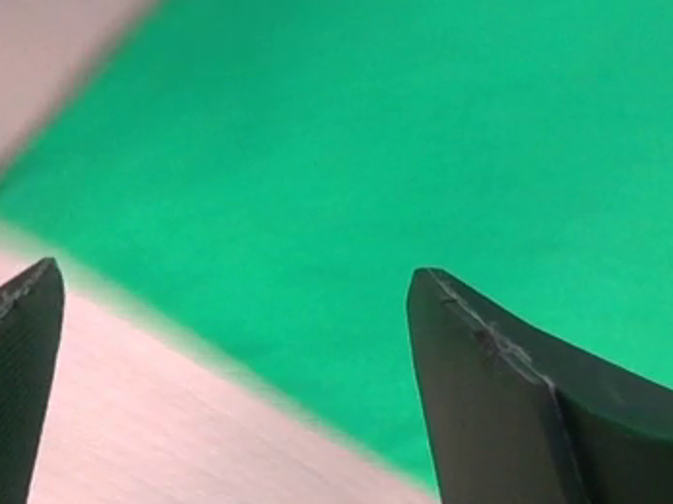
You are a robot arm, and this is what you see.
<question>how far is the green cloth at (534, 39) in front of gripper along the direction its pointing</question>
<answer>Around 4.4 in.</answer>
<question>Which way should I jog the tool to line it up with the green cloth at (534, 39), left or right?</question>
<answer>Right.</answer>
